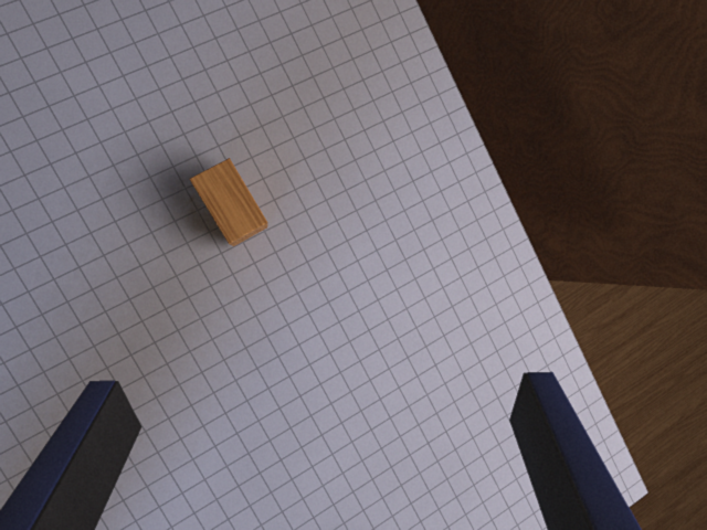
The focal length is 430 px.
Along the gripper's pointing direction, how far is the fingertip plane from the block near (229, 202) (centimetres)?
14.4
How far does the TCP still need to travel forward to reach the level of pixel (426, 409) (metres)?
0.119
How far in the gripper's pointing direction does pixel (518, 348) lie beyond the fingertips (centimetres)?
15.3
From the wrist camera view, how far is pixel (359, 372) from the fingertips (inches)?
7.3
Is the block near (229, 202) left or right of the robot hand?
left
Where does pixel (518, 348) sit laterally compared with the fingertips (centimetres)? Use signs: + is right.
13.0
